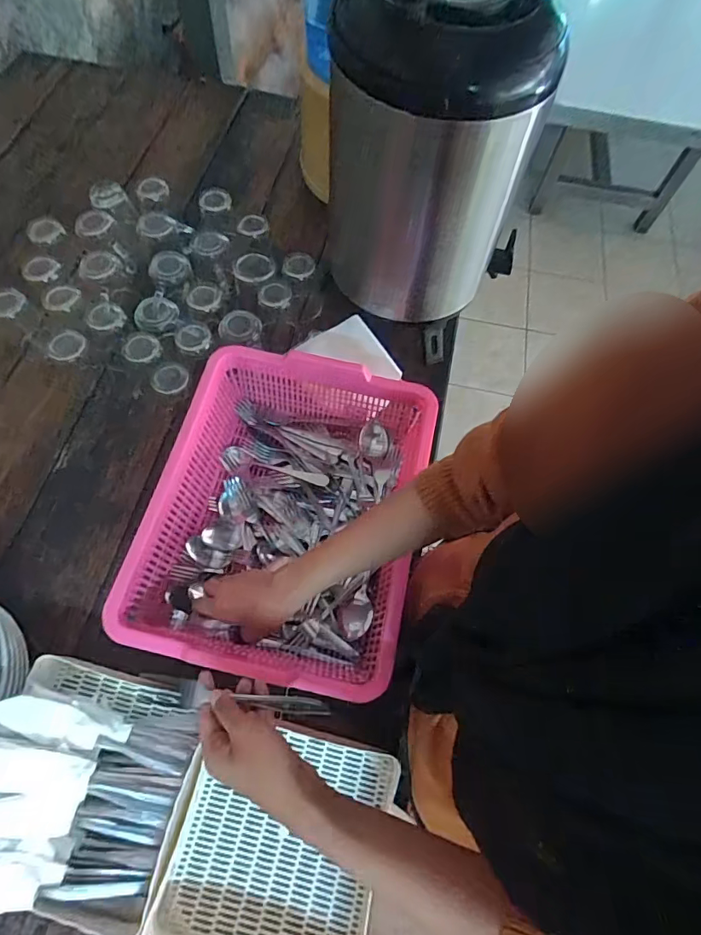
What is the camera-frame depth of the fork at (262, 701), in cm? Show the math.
Edge pixels: (185, 694), (324, 702)
Actual size across the view ≈ 12.5 cm
Size in the image = √((324 − 185)² + (702 − 694)²) = 139 px
Focal length ≈ 480 px
Depth = focal length × actual size / size in the image = 480 × 12.5 / 139 = 43.2 cm
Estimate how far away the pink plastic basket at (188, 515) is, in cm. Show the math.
Edge pixels: (316, 357), (239, 677)
Actual size across the view ≈ 41.6 cm
Size in the image = √((316 − 239)² + (677 − 357)²) = 329 px
Depth = focal length × actual size / size in the image = 480 × 41.6 / 329 = 60.7 cm
